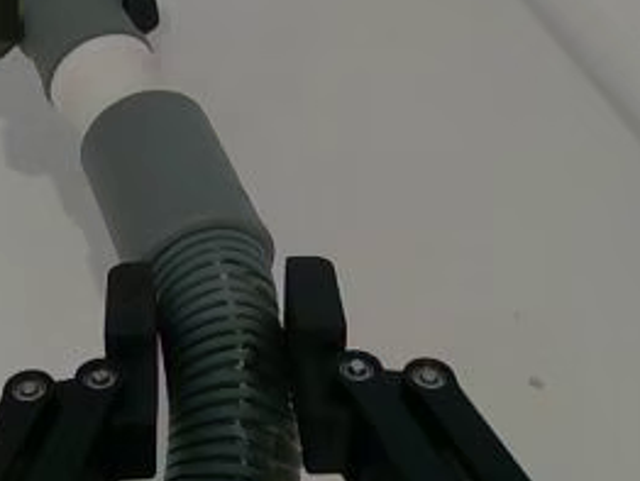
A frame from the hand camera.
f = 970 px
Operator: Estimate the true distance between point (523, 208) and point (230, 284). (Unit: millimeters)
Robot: 305 mm
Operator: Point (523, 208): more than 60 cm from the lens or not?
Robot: no
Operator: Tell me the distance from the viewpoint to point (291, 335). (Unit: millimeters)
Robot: 167 mm
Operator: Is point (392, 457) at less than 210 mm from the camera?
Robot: yes
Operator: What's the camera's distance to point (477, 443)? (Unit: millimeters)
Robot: 151 mm
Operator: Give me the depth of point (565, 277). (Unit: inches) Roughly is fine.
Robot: 17 in
